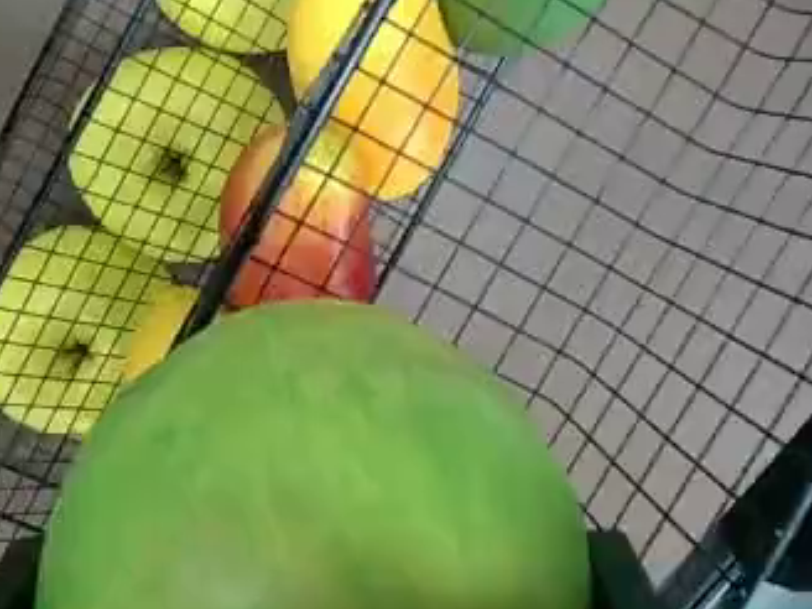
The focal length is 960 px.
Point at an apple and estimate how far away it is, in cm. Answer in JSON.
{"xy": [320, 550], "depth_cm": 10.9}
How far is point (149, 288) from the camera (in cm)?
49.1
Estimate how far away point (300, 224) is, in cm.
36.2
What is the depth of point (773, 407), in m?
0.670
